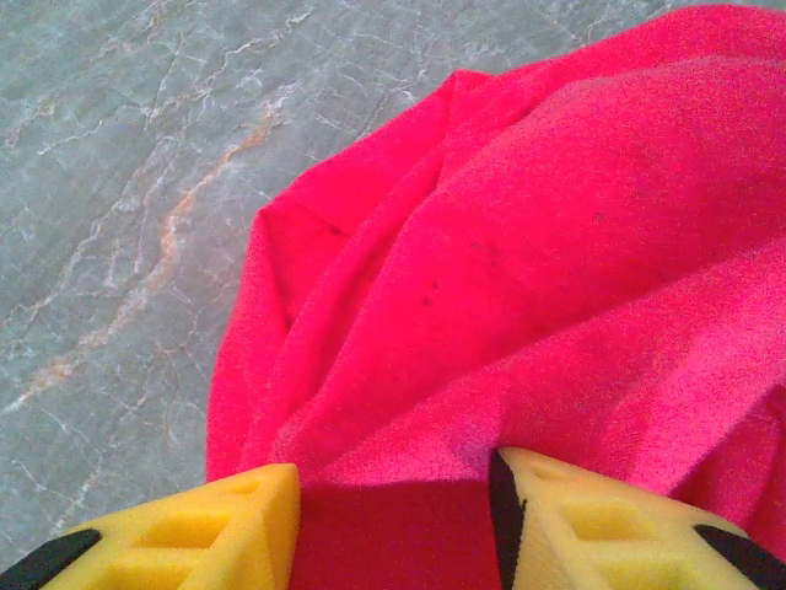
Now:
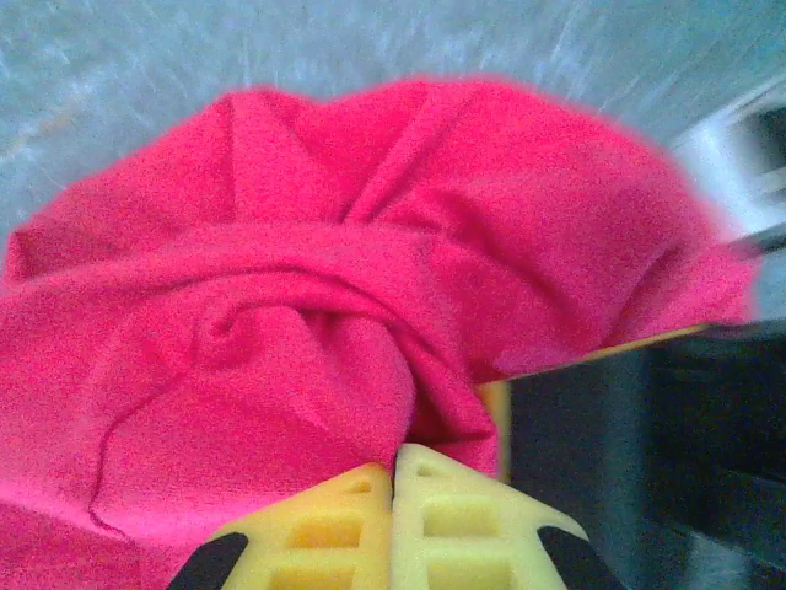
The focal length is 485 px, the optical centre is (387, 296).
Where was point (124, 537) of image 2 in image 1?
hidden
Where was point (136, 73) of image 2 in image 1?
[319, 82]
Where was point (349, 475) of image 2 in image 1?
on the gripper
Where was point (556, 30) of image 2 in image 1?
out of view
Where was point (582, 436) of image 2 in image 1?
on the gripper
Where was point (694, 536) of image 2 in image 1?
moved
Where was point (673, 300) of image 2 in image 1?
out of view
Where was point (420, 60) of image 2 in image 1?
[595, 20]
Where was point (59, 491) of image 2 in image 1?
hidden
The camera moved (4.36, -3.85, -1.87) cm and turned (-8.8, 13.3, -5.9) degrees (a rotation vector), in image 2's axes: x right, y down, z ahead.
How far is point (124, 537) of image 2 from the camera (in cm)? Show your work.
Match in image 1: hidden, so can't triangulate
Depth ≈ 16.7 cm
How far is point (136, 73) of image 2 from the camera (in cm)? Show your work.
Match in image 1: (319, 82)
Lens distortion: small
Without the rotation = (319, 82) rotated by (8.8, -13.3, 5.9) degrees = (217, -45)
Shift in y = -45 - 73 = -118 px
Pixels from centre = -45 - 296 = -341 px
Depth = (focal length * move down - pixels from centre * move ahead) / shift = (485 * (-3.85) - (-341) * (-1.87)) / (-118) = (-1867.25 - 637.67) / (-118) = -2504.92 / (-118) = 21.2 cm
